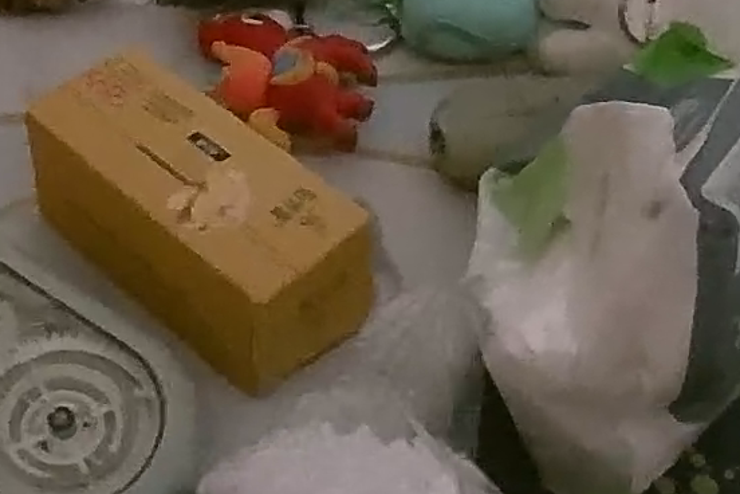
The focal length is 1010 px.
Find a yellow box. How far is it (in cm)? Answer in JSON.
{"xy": [196, 214], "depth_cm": 18.0}
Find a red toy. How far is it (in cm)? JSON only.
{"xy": [290, 73], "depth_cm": 22.9}
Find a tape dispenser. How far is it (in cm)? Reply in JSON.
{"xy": [28, 402], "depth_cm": 17.1}
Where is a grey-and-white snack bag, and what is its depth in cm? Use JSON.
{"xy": [685, 254], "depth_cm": 15.0}
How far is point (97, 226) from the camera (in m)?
0.193
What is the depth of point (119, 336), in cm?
17.9
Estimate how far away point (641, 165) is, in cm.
15.9
